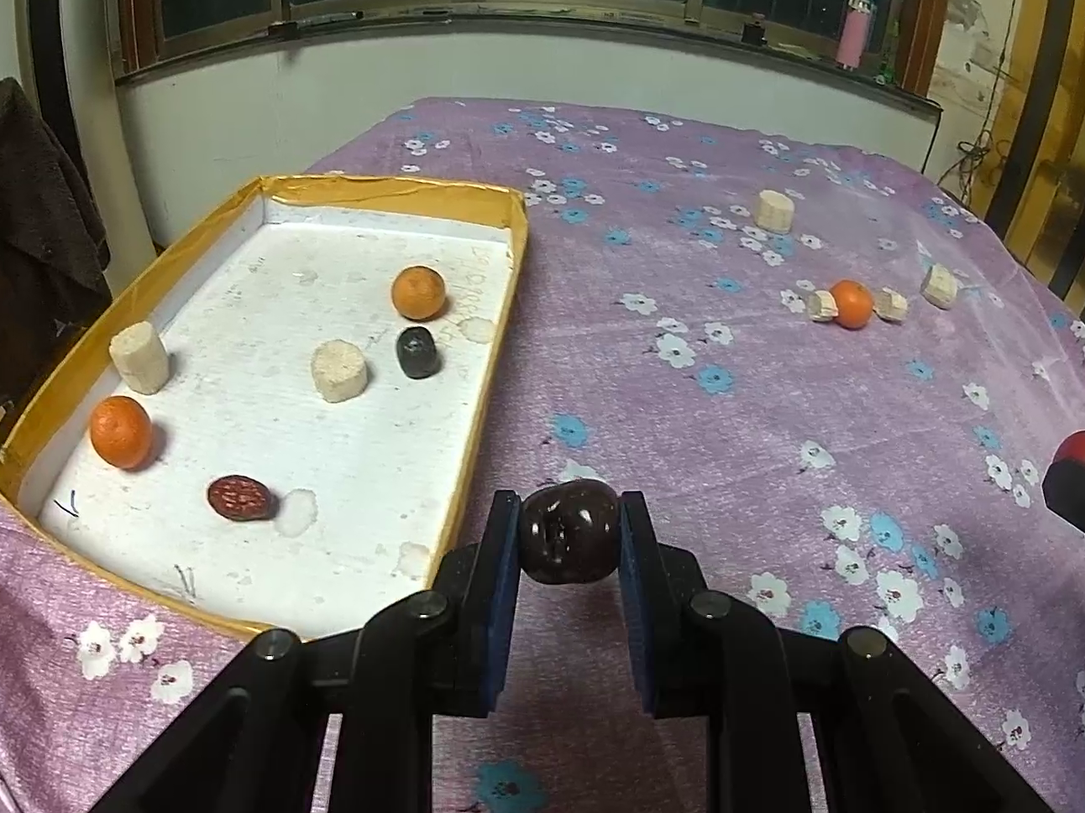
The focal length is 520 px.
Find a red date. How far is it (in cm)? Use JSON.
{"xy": [240, 498], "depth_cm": 17.1}
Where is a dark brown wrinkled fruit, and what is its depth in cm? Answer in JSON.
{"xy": [569, 529], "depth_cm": 10.7}
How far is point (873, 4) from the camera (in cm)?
94.5
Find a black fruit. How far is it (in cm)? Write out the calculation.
Location: (416, 353)
Endpoints: (406, 328), (427, 378)
Size in pixels = √((427 − 406)² + (378 − 328)²) = 54 px
Physical size ≈ 2.7 cm
Distance from the camera = focal length × physical size / size in pixels = 520 × 2.7 / 54 = 26.0 cm
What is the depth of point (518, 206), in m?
0.325
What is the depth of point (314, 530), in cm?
18.2
